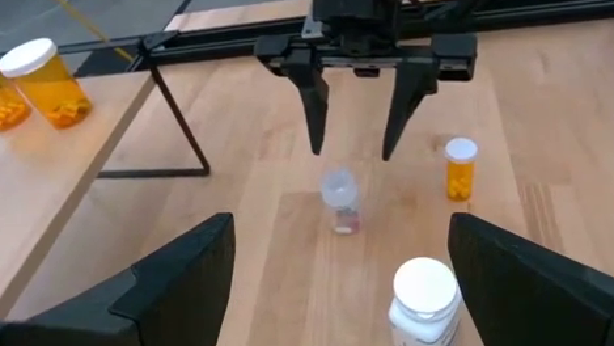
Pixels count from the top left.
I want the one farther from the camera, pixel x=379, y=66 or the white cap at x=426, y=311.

pixel x=379, y=66

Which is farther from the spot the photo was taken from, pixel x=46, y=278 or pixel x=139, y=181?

pixel x=139, y=181

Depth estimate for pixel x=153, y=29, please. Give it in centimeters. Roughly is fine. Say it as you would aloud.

two hundred seventy-six centimetres

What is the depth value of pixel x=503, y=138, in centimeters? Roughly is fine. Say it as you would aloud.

forty-five centimetres

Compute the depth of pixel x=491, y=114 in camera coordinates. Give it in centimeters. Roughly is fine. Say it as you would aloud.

forty-seven centimetres

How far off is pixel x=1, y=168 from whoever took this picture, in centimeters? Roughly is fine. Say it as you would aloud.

thirty-five centimetres

